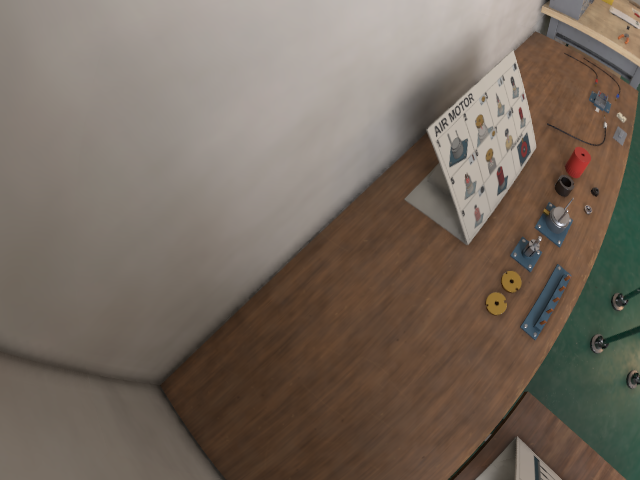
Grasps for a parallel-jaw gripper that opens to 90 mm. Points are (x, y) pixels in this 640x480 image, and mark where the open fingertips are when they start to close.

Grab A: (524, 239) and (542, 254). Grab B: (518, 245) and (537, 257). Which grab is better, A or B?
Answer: A

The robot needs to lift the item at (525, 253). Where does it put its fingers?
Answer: [[526, 236], [543, 251]]

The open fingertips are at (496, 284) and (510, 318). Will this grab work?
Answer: No

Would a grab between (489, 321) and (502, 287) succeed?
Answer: No

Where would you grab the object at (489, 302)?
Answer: [[480, 297], [511, 310]]

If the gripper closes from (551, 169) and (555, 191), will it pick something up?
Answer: No

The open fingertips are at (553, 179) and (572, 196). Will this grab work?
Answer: Yes

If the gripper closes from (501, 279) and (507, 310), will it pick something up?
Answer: No

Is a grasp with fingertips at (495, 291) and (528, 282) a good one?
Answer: No

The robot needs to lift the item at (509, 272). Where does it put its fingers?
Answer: [[500, 270], [521, 294]]

